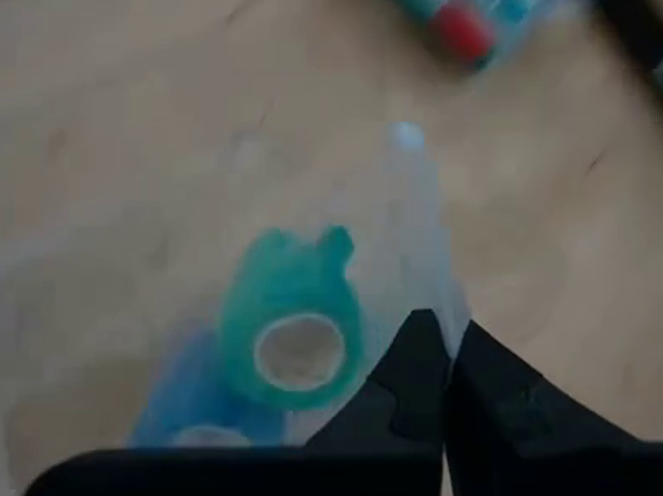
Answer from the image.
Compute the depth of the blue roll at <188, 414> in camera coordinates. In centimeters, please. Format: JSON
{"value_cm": 25.5}

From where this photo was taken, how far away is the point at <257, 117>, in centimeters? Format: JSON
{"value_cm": 30.7}

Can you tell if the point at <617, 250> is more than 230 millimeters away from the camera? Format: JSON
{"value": true}

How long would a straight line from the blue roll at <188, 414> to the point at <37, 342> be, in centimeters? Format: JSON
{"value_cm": 7.2}

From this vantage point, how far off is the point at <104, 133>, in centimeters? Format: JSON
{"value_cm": 27.5}

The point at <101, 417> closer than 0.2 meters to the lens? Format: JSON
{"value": false}

